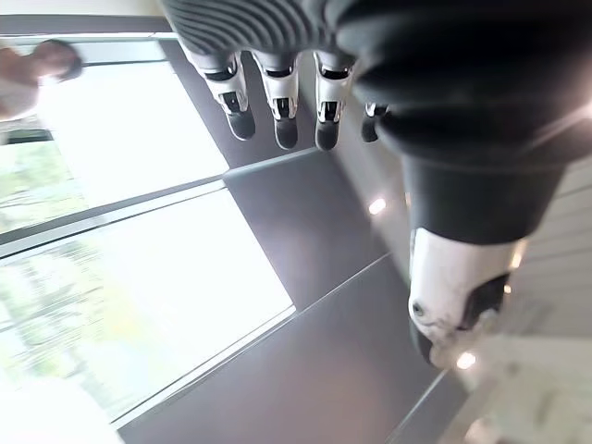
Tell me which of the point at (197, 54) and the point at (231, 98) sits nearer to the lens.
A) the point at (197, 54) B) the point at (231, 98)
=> A)
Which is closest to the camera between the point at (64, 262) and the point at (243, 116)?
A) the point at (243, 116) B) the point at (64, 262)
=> A)
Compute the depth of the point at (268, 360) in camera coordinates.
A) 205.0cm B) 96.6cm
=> A)
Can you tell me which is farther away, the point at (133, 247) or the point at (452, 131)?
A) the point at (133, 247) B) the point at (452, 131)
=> A)
